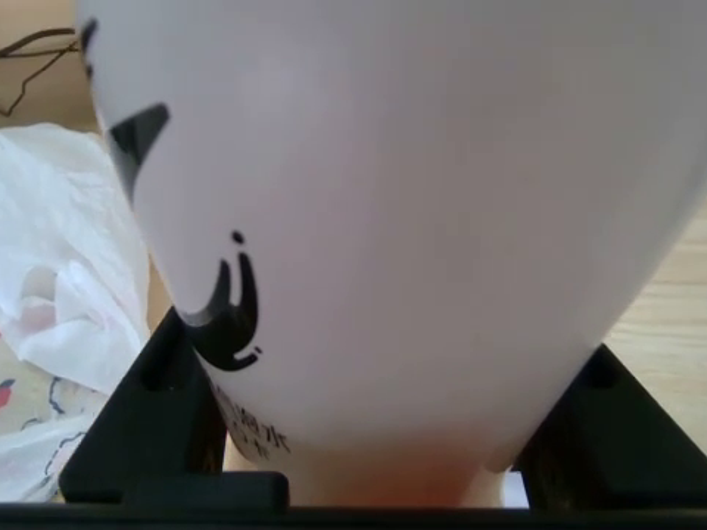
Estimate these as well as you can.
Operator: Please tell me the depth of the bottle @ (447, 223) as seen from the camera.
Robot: Roughly 5.0 cm
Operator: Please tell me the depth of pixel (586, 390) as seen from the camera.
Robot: Roughly 8.1 cm
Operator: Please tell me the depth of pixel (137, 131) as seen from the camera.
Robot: Roughly 5.0 cm
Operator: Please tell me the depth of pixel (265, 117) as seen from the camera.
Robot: Roughly 4.5 cm
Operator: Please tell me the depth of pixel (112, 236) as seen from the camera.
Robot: Roughly 29.8 cm
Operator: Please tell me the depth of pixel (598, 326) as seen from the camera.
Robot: Roughly 6.5 cm
